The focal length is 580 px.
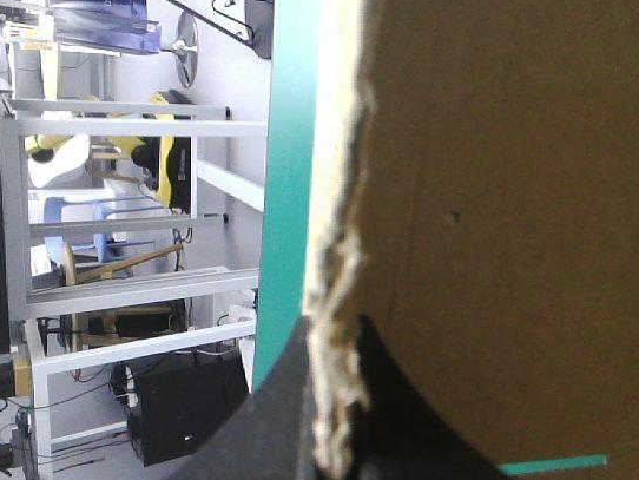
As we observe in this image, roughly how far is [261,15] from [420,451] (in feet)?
8.80

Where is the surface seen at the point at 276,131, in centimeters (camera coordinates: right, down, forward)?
(-4.3, -10.9, 57.8)

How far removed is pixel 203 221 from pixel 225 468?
3.28 metres

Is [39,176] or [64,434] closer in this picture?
[64,434]

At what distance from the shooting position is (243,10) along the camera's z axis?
8.781ft

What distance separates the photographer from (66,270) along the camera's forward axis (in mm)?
3258

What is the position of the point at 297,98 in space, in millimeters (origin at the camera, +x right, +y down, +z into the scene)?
(-20, -131, 533)

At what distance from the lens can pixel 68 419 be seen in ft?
8.87

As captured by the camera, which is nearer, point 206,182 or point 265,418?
point 265,418

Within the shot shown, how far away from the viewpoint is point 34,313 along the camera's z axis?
1.82 metres

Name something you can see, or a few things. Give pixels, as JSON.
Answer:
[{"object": "box", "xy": [527, 186]}]

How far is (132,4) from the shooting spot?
221.1cm

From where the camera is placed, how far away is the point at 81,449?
2.63m

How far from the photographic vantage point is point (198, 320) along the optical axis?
11.684 ft

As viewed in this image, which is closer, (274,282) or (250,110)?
(274,282)

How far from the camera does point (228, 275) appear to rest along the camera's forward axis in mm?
2305

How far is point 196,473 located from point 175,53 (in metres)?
3.81

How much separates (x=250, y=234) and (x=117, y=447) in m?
1.11
